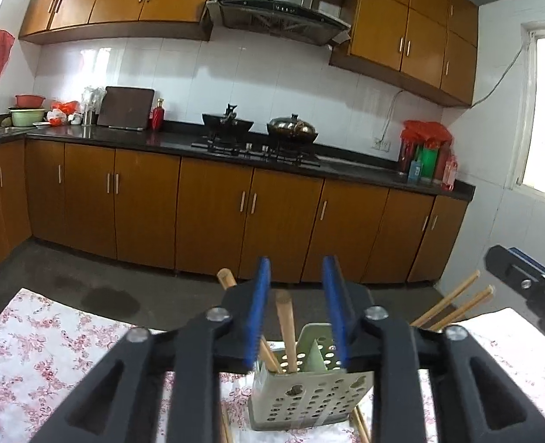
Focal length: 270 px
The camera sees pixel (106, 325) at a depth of 0.35 m.
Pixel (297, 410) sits 0.24 m from the camera.
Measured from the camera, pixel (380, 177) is 1.53 m away.
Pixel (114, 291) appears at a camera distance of 1.25 m.
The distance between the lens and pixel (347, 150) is 1.90 m.
